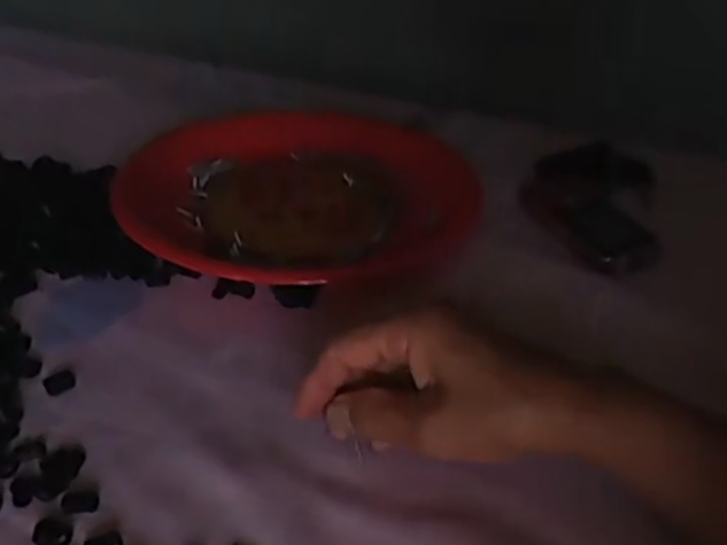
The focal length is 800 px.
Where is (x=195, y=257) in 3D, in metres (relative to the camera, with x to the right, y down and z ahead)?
(-0.103, -0.008, 0.525)

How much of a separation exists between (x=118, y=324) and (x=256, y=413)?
129mm

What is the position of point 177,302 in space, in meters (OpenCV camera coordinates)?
(-0.117, 0.021, 0.538)

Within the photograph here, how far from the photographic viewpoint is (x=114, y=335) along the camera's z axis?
0.51m

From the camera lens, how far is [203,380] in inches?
18.46

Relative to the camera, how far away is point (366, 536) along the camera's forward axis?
0.37m

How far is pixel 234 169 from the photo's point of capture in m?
0.66

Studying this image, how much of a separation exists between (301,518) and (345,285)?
178mm

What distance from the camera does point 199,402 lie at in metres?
0.46

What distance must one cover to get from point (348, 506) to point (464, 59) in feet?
1.86

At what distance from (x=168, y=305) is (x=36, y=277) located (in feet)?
0.32

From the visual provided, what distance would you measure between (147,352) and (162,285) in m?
0.07

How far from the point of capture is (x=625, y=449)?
0.34 m

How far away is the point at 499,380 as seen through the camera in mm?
339

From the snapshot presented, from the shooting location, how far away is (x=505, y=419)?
0.34 metres

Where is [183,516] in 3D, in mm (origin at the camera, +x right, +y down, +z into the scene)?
(-85, 118, 393)

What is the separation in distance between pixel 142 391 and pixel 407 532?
0.591 feet

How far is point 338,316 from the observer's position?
52.1 centimetres
